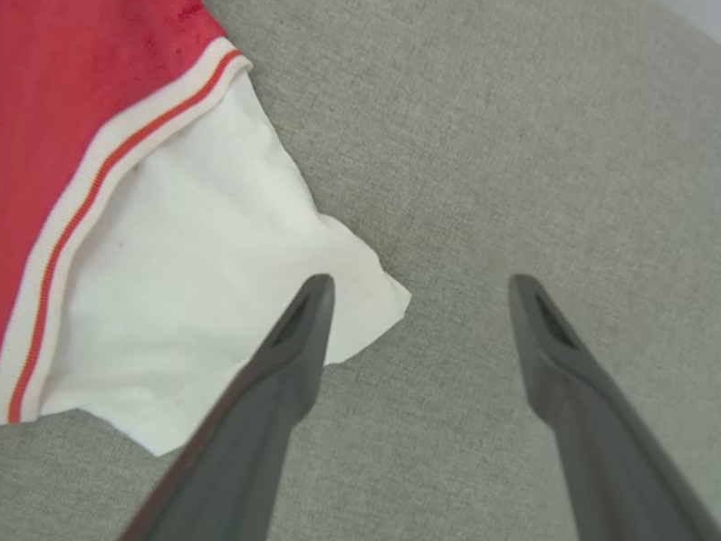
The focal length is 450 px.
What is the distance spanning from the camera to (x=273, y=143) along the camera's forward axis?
0.179m

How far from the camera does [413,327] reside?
19.6 cm

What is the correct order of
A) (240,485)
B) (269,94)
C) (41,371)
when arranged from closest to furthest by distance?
(240,485) → (41,371) → (269,94)

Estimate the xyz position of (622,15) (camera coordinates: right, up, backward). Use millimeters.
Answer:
(145, 142, -224)

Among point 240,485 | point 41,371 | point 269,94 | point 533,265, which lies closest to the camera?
point 240,485

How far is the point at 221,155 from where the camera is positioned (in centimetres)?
17.2

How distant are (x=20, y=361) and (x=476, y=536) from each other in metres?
0.198

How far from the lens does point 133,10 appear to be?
16.6 centimetres

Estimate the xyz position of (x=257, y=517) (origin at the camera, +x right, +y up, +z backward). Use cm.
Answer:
(-1.6, -3.8, -7.1)

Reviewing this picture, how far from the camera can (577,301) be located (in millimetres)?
210

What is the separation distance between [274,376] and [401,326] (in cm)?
11.7

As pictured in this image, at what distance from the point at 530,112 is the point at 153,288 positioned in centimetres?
18.1

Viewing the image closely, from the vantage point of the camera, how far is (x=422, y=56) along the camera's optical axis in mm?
196

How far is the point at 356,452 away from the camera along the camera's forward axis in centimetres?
19.4

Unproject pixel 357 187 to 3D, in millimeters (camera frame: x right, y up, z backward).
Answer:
(-1, 36, -190)

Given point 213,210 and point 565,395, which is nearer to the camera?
point 565,395

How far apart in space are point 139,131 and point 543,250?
177 mm

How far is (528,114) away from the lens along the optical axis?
0.205 metres

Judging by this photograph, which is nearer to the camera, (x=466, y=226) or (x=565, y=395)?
(x=565, y=395)

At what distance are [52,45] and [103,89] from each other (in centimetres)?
2.3

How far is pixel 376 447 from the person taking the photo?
195 millimetres

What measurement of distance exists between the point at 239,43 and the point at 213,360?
12.6cm
